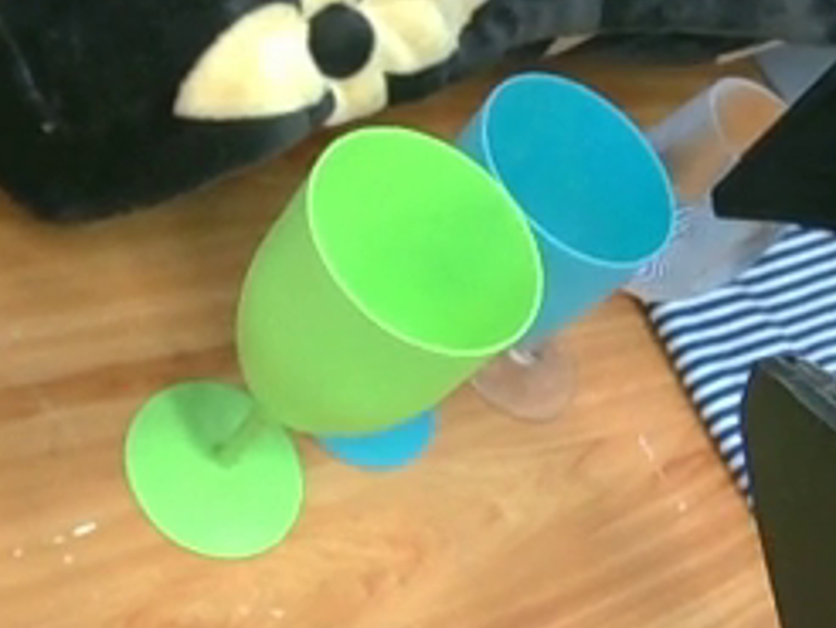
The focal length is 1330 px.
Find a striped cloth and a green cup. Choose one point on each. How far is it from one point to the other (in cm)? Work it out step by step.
Striped cloth: pixel (810, 297), depth ~ 76.7 cm
Green cup: pixel (395, 276), depth ~ 45.3 cm
Offset in the image plane ~ 25.0 cm
Depth offset = 76.7 - 45.3 = 31.4 cm
Total distance = sqrt(offset in the image plane**2 + depth offset**2) = sqrt(25.0**2 + 31.4**2) = 40.1 cm
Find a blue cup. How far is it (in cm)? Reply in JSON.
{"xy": [555, 140], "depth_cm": 50.6}
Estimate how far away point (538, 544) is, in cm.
57.9
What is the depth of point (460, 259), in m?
0.444
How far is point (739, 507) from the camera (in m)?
0.654
